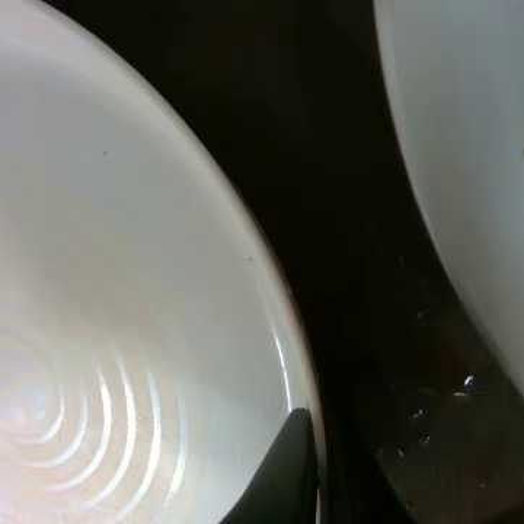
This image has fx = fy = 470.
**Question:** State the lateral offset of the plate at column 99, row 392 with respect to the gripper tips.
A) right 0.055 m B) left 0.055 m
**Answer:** B

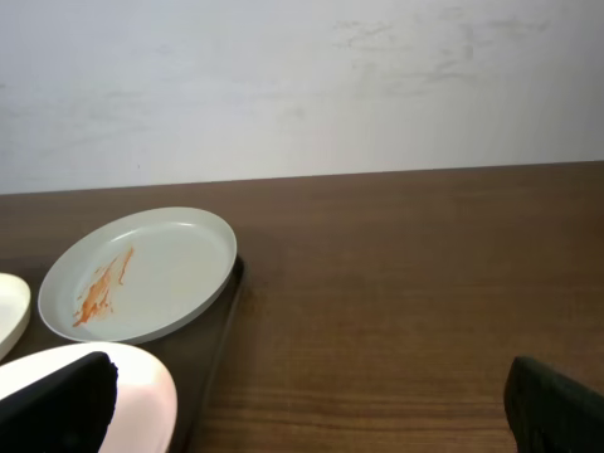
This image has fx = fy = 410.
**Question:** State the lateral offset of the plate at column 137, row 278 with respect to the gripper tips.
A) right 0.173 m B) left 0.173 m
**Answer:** B

